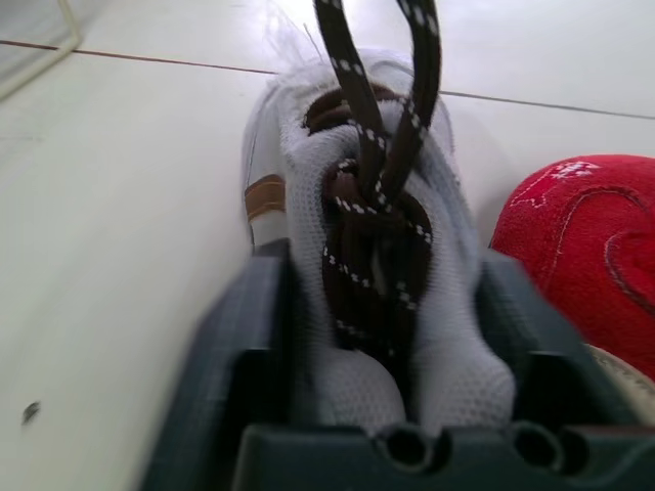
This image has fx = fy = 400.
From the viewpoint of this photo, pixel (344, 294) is 0.07 meters away.
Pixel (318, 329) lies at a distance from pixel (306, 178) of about 0.03 meters.
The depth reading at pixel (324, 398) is 0.06 meters.
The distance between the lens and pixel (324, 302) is 0.07 meters.
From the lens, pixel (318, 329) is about 0.07 meters away.
